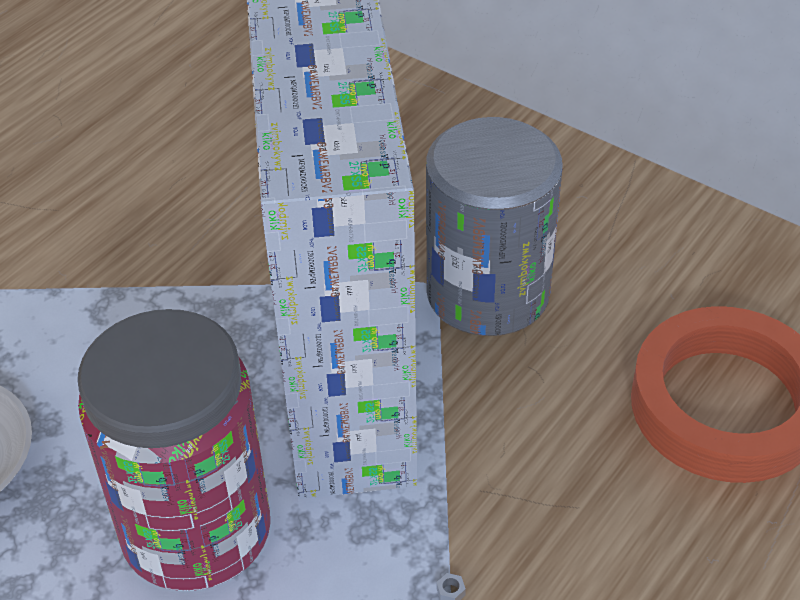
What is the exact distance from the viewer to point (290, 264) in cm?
57.5

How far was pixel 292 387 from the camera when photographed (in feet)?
2.089

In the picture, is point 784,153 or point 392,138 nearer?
point 392,138

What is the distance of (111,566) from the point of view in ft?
2.231

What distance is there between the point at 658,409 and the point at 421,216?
21.7cm

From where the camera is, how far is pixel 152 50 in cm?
97.4

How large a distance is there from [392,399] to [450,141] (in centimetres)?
16.0

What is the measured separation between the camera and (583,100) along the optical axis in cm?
189.4

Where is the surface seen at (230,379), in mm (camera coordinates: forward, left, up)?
(589, 75, -35)

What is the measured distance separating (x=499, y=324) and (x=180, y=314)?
0.723 ft

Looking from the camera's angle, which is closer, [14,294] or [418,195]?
[14,294]

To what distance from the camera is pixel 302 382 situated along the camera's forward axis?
2.082ft

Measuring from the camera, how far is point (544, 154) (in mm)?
723

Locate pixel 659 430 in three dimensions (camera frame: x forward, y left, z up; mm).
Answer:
(713, -139, -70)

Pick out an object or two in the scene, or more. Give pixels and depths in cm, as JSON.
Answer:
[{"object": "nut", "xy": [450, 581], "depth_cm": 66.7}, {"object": "can", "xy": [491, 224], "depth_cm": 70.9}]

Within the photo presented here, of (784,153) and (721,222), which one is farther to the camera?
(784,153)

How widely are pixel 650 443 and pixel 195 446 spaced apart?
10.53 inches

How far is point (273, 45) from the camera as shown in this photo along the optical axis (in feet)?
2.032
